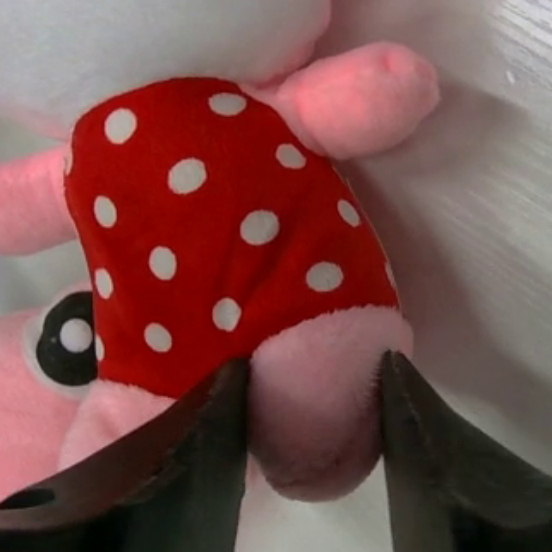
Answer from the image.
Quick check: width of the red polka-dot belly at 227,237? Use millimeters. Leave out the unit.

60

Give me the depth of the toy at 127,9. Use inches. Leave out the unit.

5.4

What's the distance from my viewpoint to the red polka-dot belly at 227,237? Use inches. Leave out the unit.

5.4

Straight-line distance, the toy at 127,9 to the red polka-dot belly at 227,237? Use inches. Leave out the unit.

2.0

